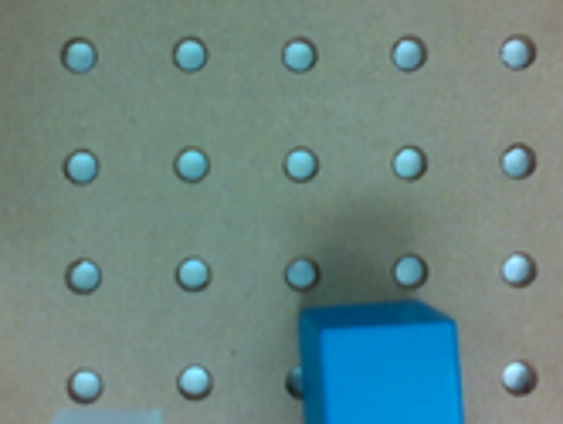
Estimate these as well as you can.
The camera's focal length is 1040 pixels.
Operator: Quick sanity check: the spot at (59,391) more than 0.44 m out from the camera?
Robot: No.
Operator: If I'm looking through this camera, how far away is the spot at (232,228)? Round it. Reply in plain English.
Robot: The depth is 0.24 m.
Operator: Estimate depth: the spot at (106,144). Round it. Reply in plain English.
Robot: Depth: 0.23 m.
Operator: Work out how far the spot at (320,178) is from the camera's viewpoint. Round it. Reply in plain English.
Robot: Close to 0.24 m.
Operator: Range to the spot at (252,235)? Round it. Reply in plain English.
Robot: The camera is 0.24 m from the spot at (252,235).
Operator: At what distance from the camera does the spot at (557,391) appear? Round it. Reply in plain English.
Robot: Approximately 0.25 m.
